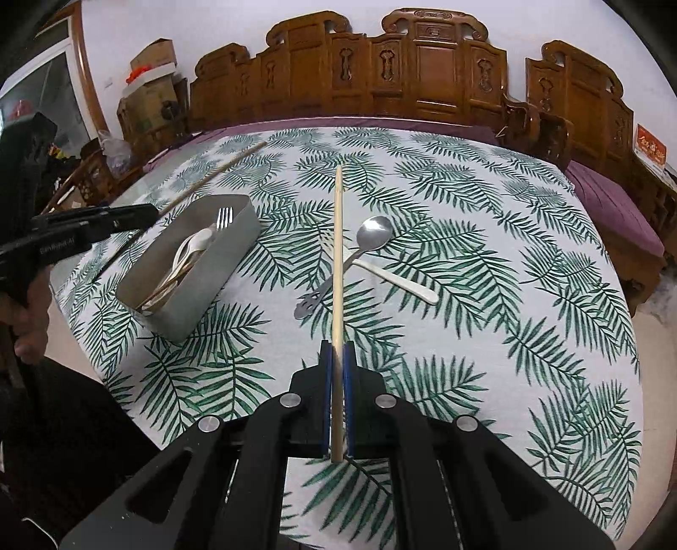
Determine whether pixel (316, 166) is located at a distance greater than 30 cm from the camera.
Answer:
yes
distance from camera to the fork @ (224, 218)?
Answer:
About 35.2 cm.
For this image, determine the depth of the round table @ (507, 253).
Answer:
I'd estimate 27.8 cm.
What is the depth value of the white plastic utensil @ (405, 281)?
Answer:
Looks like 26.2 cm.
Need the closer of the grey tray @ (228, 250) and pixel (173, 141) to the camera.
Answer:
Looks like the grey tray @ (228, 250).
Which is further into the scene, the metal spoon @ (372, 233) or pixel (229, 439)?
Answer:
That would be the metal spoon @ (372, 233).
